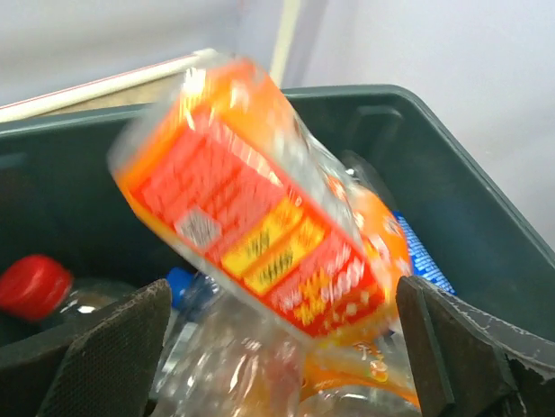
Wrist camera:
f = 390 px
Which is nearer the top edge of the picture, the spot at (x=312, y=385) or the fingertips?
The fingertips
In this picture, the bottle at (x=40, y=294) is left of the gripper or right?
Left
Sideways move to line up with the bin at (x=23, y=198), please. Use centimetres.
14.6 cm left
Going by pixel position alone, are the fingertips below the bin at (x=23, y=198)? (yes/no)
Yes
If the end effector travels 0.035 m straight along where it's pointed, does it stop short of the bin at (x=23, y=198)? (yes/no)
Yes
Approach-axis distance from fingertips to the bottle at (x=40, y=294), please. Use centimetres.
2.9 cm
